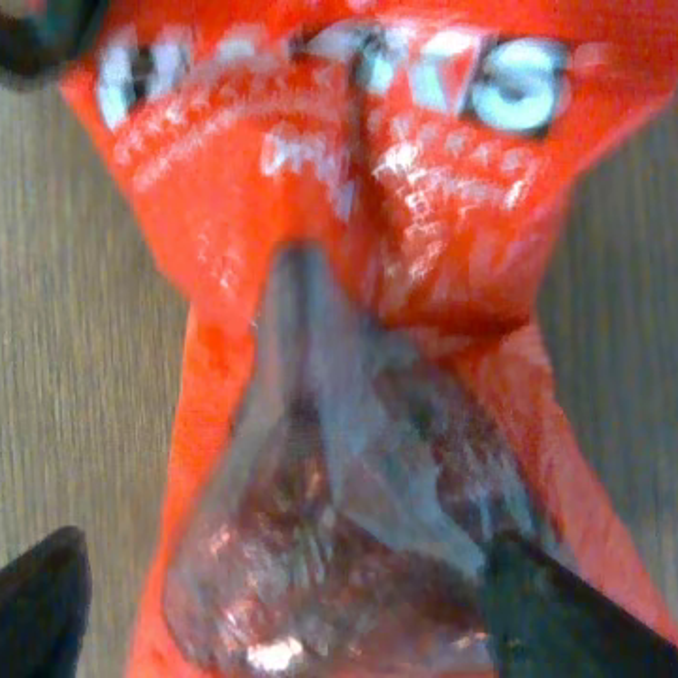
(1) Does the hand's line of travel pass the orange pack seen at (x=349, y=142) at a distance of 1.4 inches or less? (yes/no)
Solution: no
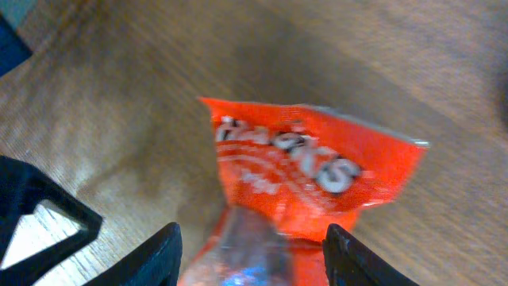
(2) Does the hand's line of travel pass the orange pack seen at (x=339, y=177) at a distance of 1.4 inches or less? (yes/no)
Solution: no
